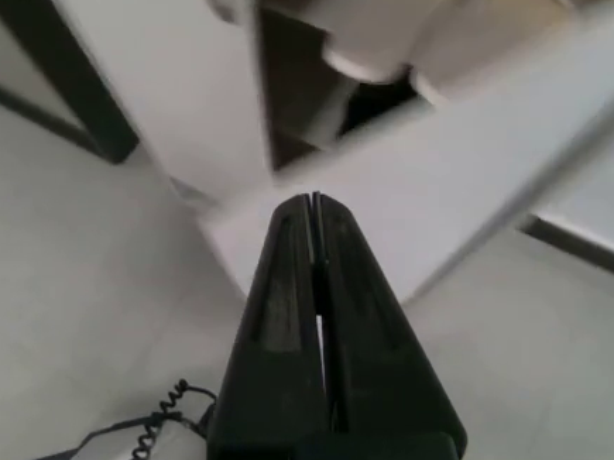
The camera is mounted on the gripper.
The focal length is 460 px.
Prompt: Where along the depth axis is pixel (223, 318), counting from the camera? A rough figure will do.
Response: 0.89 m

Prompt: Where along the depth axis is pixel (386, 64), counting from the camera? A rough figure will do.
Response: 0.43 m

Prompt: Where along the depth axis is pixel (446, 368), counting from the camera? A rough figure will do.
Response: 0.86 m

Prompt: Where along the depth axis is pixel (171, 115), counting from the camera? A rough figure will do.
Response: 0.72 m

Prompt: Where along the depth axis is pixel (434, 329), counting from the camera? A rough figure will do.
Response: 0.87 m

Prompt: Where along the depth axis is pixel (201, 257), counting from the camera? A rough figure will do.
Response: 0.93 m

